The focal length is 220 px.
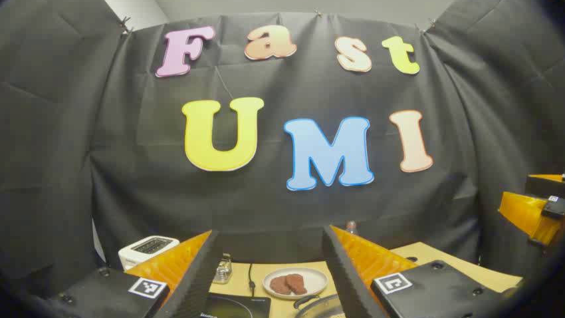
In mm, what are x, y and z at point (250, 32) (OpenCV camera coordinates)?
(-158, -769, 941)

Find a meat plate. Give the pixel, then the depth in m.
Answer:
[295, 282], 0.591 m

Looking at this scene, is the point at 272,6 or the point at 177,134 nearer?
the point at 177,134

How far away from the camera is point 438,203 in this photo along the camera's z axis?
0.770 metres

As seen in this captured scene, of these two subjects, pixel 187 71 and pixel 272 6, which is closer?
pixel 187 71

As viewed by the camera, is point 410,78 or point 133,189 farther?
point 410,78

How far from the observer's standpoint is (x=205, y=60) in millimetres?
882

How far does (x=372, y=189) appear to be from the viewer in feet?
2.619

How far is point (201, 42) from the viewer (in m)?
0.900

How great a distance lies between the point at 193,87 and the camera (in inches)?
33.18

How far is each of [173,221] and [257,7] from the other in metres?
2.760

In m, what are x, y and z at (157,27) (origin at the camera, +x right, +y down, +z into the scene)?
(-0.779, -0.928, 0.918)

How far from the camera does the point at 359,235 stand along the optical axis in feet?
2.515

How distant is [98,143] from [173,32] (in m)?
0.832

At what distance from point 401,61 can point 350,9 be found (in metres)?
1.813

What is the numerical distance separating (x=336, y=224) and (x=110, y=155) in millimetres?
1046

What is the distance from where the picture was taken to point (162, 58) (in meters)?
0.875

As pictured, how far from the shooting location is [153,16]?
162.9cm
